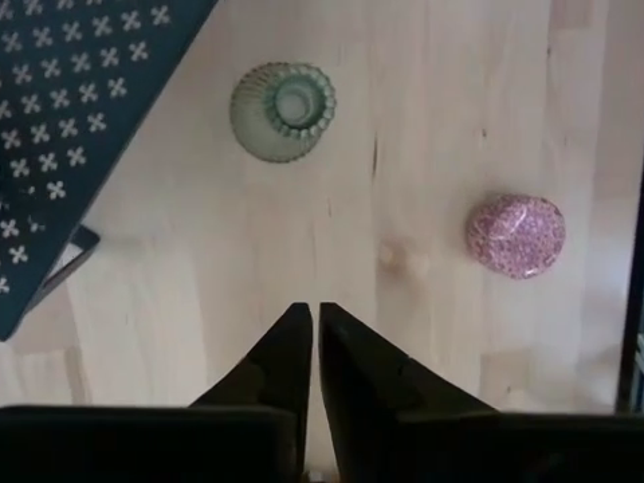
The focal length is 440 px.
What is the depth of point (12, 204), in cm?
17.6
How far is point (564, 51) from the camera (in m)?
0.336
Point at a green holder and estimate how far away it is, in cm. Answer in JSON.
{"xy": [283, 110], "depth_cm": 23.0}
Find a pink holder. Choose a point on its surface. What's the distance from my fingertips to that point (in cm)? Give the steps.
Where the fingertips would meet: at (311, 322), depth ~ 11.0 cm
Pink holder: at (515, 235), depth ~ 32.6 cm
Ahead = object depth - fingertip depth = 32.6 - 11.0 = 21.6 cm
Right of the fingertips ~ 17.5 cm
Down from the fingertips ~ -2.7 cm
Distance = sqrt(ahead**2 + right**2 + down**2) = sqrt(21.6**2 + 17.5**2 + (-2.7)**2) = 27.9 cm
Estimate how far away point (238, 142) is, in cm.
31.2
